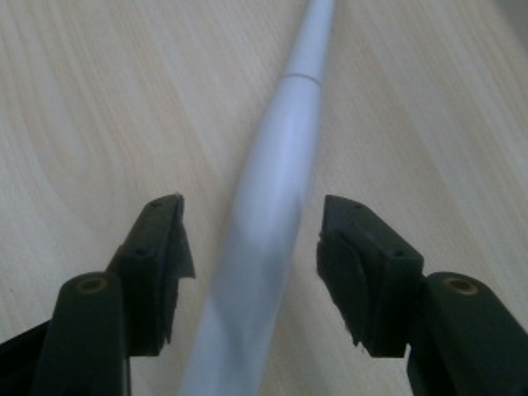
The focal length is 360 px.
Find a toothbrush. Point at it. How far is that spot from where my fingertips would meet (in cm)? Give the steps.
Where the fingertips would meet: at (247, 218), depth ≈ 11.2 cm
Toothbrush: at (245, 294), depth ≈ 11.7 cm
Ahead = object depth − fingertip depth = 11.7 − 11.2 = 0.5 cm
Right of the fingertips ≈ 0.0 cm
Down from the fingertips ≈ 2.5 cm
Total distance = √(ahead² + right² + down²) = √(0.5² + 0.0² + 2.5²) = 2.5 cm
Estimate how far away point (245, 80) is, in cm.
14.7
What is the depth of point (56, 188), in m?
0.143
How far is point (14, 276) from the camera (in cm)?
13.9
